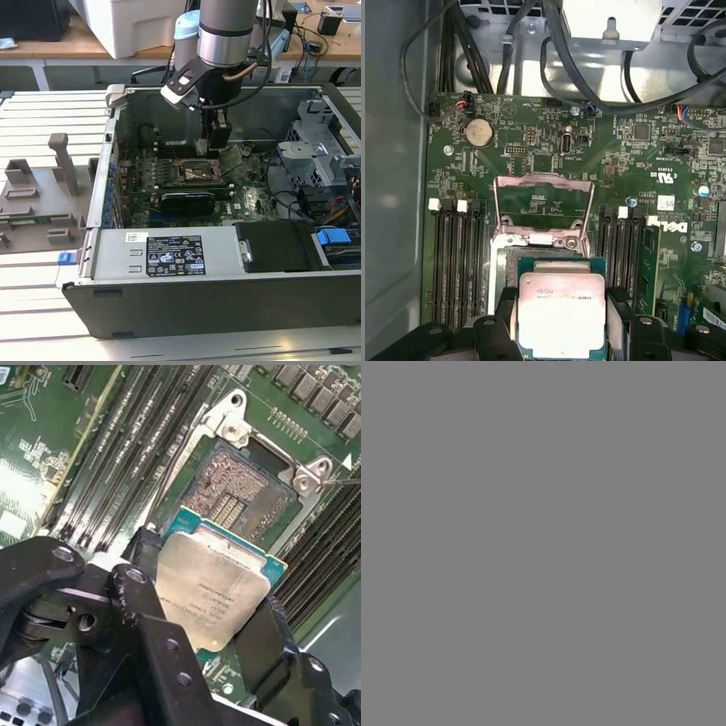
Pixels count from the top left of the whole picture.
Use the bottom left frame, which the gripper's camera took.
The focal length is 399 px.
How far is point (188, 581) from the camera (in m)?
0.145
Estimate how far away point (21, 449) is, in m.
0.198
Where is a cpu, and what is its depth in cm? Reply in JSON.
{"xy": [210, 594], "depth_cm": 14.8}
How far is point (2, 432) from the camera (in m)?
0.194
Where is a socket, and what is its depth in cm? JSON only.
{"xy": [238, 487], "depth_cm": 20.8}
